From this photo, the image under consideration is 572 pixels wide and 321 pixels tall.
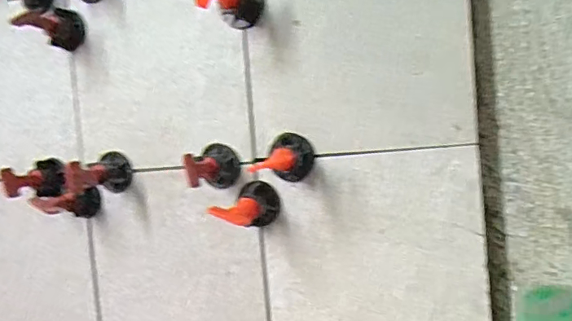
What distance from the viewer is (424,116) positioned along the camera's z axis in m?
0.310

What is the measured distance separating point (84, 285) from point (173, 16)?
0.755ft

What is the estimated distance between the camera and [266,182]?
1.122ft

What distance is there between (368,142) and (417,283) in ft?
0.322

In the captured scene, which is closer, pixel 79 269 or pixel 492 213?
pixel 492 213

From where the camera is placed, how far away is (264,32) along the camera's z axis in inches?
13.21

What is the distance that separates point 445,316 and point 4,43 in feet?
1.322

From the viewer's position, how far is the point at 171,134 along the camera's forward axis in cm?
36.3

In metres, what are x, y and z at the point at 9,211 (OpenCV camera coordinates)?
(-0.236, 0.043, 0.411)

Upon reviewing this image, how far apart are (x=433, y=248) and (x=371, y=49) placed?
0.448 ft

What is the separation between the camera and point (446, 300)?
0.313 meters

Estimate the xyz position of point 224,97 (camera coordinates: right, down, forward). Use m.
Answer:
(-0.045, -0.046, 0.348)

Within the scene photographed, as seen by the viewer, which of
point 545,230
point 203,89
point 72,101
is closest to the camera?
point 545,230

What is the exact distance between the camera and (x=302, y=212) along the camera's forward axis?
1.102ft

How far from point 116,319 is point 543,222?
1.068ft

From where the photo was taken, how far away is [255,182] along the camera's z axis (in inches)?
13.51

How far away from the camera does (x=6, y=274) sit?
424 millimetres

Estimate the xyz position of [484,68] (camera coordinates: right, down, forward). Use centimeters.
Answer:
(13.0, -6.1, 31.5)

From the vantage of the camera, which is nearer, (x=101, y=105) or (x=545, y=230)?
(x=545, y=230)

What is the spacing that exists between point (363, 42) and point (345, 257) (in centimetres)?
14.5

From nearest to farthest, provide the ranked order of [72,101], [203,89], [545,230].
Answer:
[545,230] → [203,89] → [72,101]

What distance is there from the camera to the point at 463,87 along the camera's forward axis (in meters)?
0.302

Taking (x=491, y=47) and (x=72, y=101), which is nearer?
(x=491, y=47)
